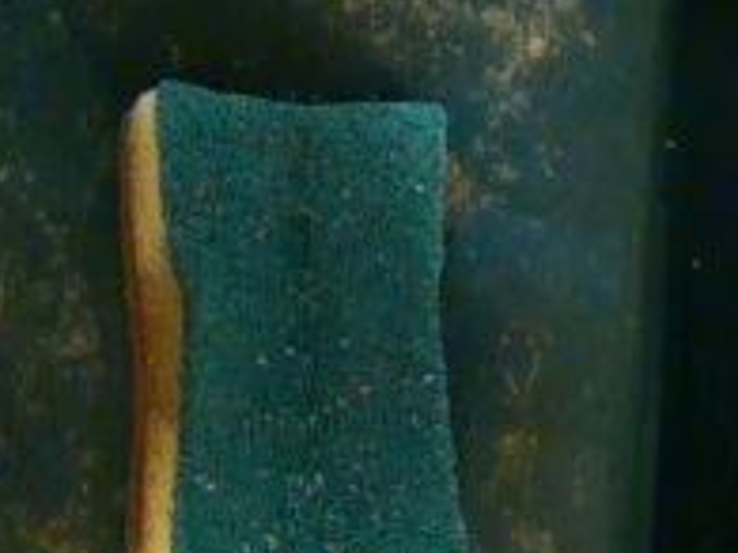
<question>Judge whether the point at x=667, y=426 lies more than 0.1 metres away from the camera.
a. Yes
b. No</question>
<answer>a. Yes</answer>
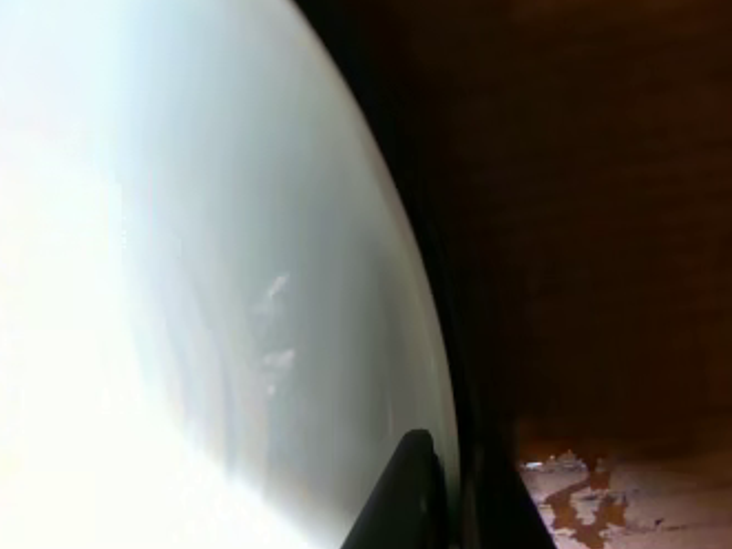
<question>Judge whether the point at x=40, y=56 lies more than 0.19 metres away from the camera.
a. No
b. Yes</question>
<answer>a. No</answer>
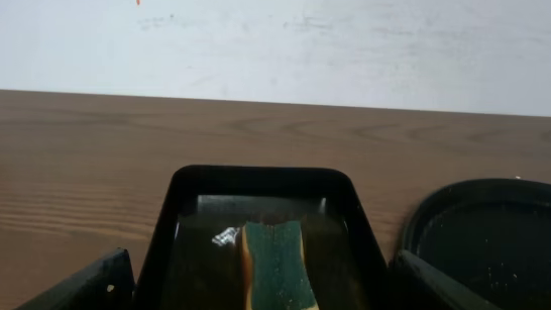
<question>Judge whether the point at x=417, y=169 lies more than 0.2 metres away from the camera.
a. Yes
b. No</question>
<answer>a. Yes</answer>
